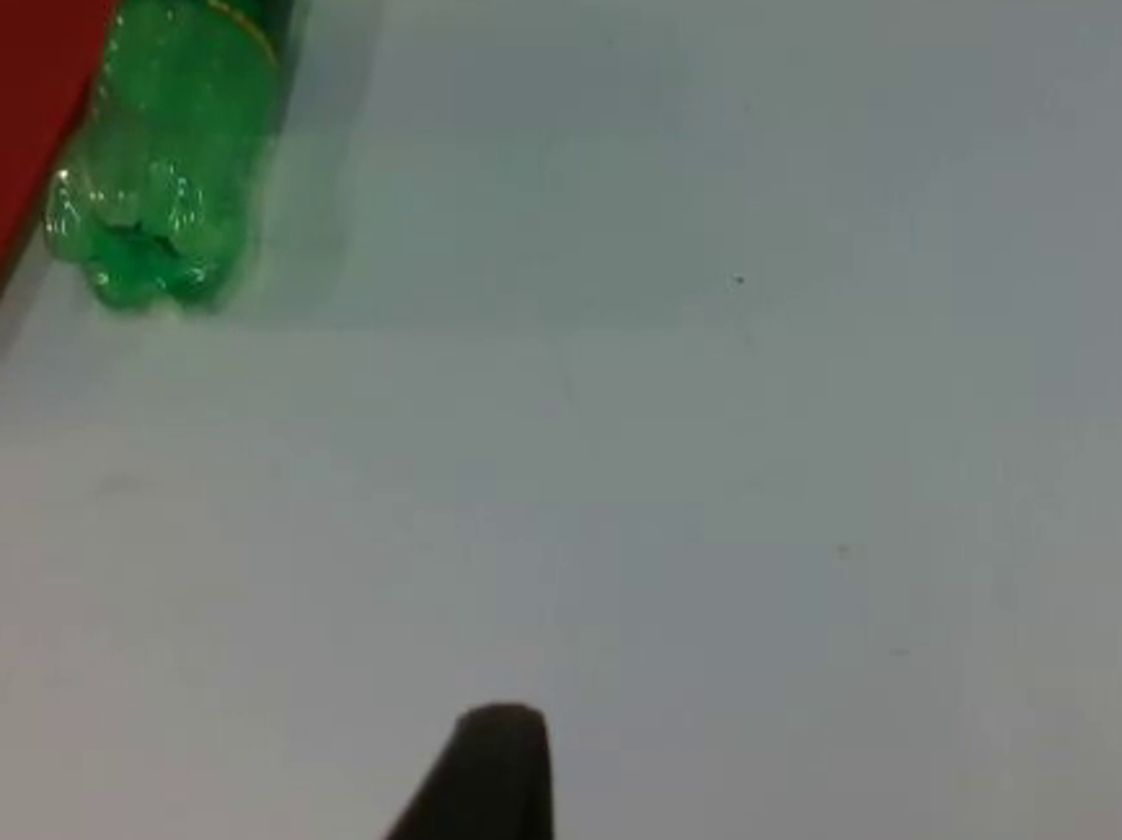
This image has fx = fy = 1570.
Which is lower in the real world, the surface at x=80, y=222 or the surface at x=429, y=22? It's the surface at x=429, y=22.
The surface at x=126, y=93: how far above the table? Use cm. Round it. It's 5 cm up.
